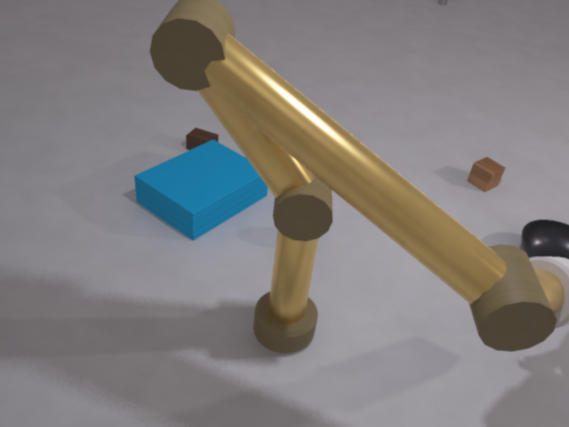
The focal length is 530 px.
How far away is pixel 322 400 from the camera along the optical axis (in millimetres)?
529

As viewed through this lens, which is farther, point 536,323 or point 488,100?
point 488,100

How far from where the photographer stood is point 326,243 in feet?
2.353

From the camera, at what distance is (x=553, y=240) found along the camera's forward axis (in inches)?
29.70

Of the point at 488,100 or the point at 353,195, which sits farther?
the point at 488,100

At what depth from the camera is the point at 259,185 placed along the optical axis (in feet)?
2.484

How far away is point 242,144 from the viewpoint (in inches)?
16.90

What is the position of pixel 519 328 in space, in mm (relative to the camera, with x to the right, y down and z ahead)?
(161, 79, 353)

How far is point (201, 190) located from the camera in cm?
70.7

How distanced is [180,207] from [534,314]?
0.454 m

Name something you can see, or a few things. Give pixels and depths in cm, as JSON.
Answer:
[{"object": "cube", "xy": [486, 174], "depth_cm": 84.3}, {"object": "bowl", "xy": [562, 243], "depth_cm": 75.0}, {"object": "box", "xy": [200, 188], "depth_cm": 71.0}]

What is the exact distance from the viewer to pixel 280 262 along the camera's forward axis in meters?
0.511

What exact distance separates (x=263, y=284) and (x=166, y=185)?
0.189 meters

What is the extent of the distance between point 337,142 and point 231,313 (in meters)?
0.304

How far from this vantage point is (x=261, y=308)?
0.570 meters

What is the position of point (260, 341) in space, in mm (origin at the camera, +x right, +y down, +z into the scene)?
(-26, 137, 570)

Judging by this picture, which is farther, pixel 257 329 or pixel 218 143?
pixel 218 143

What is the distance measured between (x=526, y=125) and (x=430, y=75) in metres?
0.262
